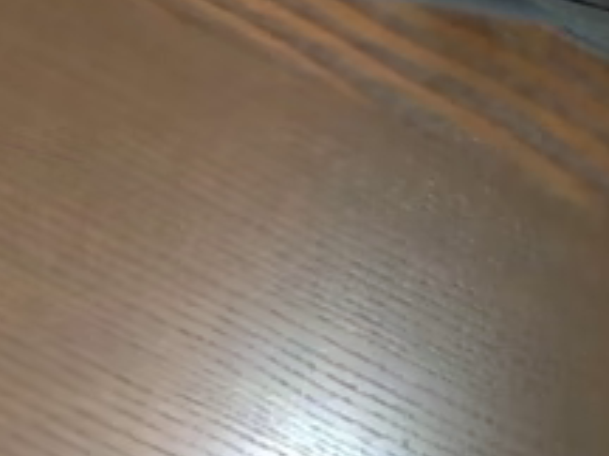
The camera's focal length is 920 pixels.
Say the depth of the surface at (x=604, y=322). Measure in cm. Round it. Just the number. 26
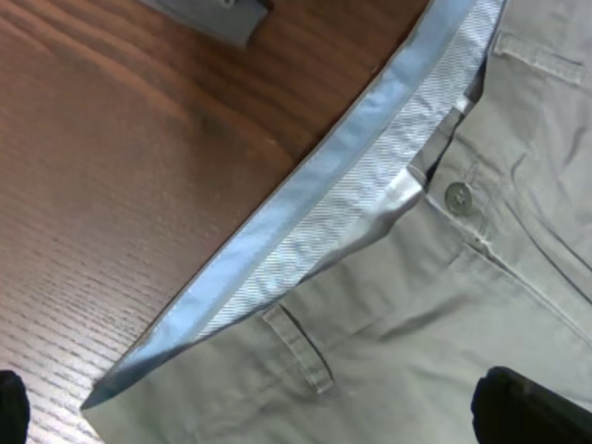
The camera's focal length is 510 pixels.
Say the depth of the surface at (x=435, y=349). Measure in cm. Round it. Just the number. 28
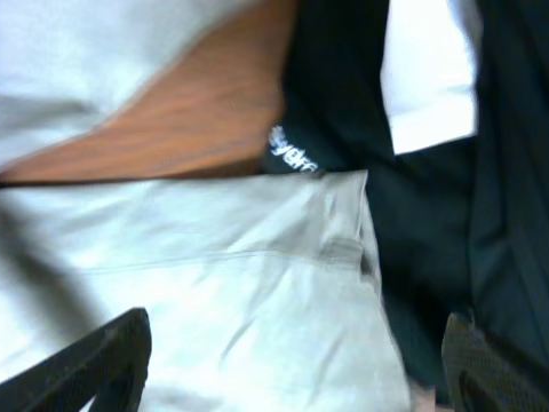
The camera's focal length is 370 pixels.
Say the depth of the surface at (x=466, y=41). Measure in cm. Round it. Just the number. 19
